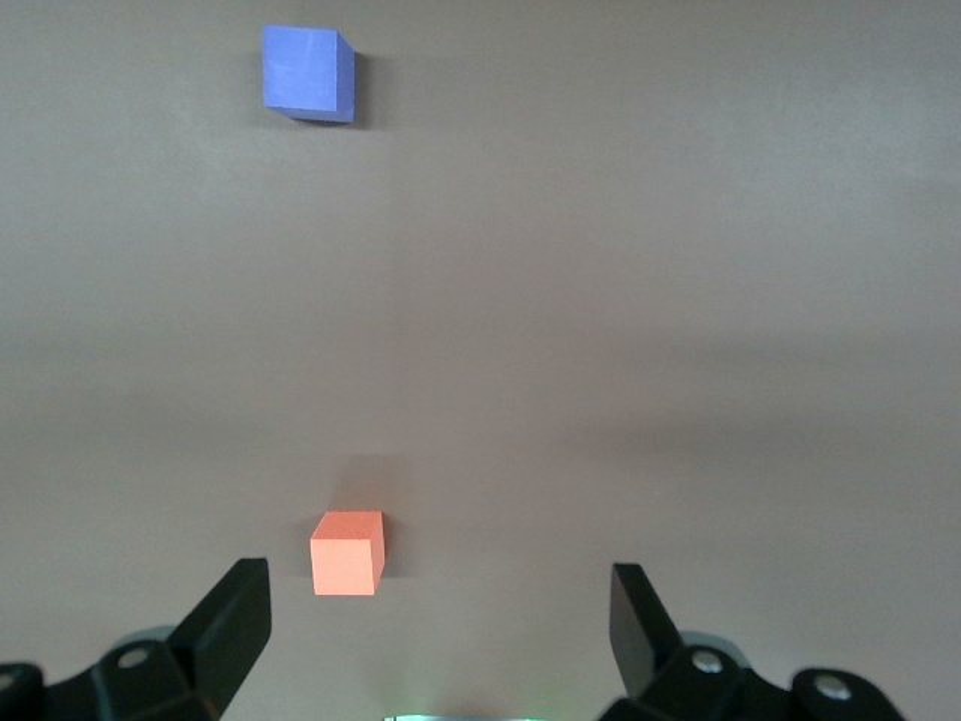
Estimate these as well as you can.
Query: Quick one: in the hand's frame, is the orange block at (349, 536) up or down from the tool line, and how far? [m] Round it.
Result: Down: 0.16 m
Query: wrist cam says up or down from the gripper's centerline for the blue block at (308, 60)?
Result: Up
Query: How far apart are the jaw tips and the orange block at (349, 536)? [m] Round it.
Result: 0.44 m
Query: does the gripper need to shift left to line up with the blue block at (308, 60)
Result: Yes
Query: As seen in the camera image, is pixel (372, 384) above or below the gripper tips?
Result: Above
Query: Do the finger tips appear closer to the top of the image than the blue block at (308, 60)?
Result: No
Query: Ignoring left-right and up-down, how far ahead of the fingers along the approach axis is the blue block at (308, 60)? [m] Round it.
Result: 0.33 m
